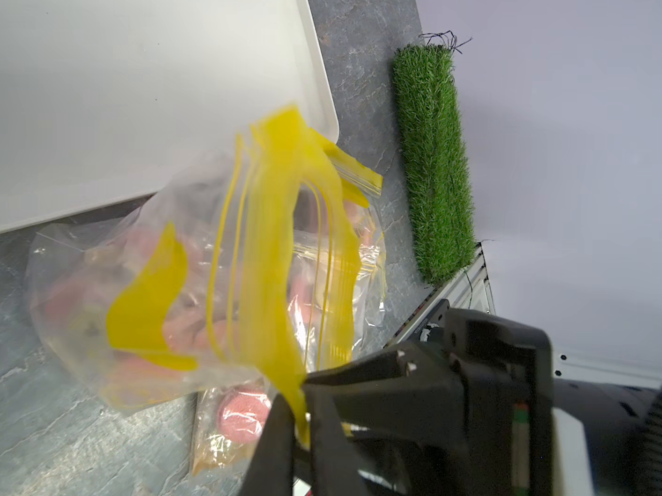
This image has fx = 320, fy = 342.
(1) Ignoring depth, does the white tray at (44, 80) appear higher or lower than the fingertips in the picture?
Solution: higher
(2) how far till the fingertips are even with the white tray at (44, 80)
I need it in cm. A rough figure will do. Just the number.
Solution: 17
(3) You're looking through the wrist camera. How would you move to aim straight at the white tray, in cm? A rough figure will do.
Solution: left by 17 / up by 8
